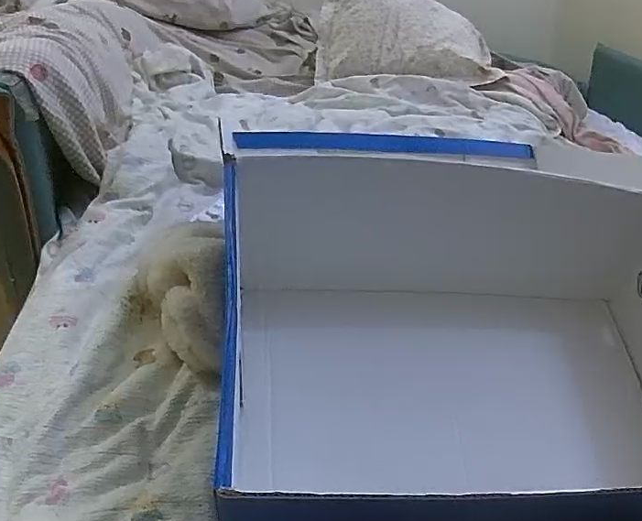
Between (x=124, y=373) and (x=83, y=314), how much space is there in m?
0.07

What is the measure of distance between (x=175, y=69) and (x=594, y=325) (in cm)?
99.7

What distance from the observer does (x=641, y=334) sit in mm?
415

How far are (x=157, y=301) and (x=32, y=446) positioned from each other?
0.15 meters

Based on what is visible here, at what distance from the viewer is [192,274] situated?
406 mm

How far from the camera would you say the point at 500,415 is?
0.37m

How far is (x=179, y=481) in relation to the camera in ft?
1.04

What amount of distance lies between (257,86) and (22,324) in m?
0.97

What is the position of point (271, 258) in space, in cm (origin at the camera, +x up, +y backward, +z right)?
(0.1, -41.4, -3.6)

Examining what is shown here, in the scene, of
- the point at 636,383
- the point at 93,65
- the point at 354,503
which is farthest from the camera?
the point at 93,65

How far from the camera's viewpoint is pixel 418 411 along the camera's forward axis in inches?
14.47

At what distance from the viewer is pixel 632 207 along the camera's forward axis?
395mm

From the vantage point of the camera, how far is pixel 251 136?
1.930ft

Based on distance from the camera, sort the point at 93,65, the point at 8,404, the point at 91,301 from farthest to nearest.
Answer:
the point at 93,65
the point at 91,301
the point at 8,404

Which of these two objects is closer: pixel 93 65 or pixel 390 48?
pixel 93 65

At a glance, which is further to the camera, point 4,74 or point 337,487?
point 4,74

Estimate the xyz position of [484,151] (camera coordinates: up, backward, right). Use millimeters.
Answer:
(130, -617, 185)

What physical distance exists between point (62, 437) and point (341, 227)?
0.24 m

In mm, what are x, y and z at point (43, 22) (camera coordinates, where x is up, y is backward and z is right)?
(389, -735, -393)

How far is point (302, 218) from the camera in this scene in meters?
0.39

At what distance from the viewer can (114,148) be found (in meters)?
0.67

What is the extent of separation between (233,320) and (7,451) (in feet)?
0.69

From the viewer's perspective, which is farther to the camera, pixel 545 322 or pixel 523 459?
pixel 545 322
